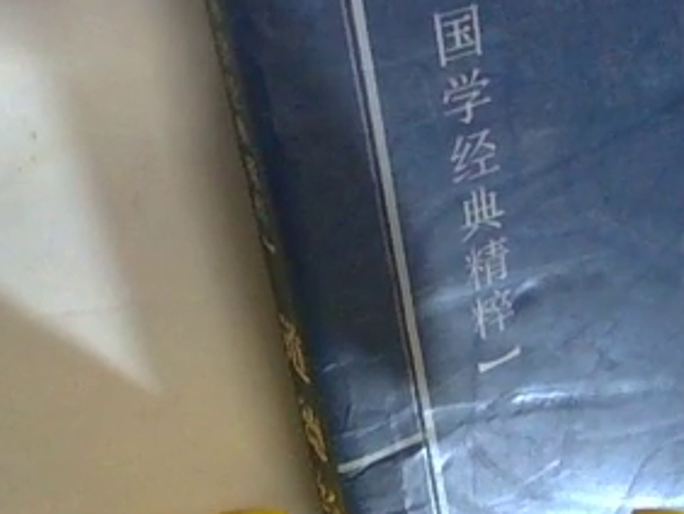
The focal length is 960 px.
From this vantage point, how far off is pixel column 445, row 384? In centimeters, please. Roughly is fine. About 9 centimeters
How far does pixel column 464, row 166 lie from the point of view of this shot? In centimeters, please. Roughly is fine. About 8 centimeters
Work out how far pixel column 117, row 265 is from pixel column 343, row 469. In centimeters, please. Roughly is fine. About 3 centimeters
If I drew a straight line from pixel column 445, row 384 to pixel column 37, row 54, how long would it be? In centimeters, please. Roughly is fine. About 5 centimeters
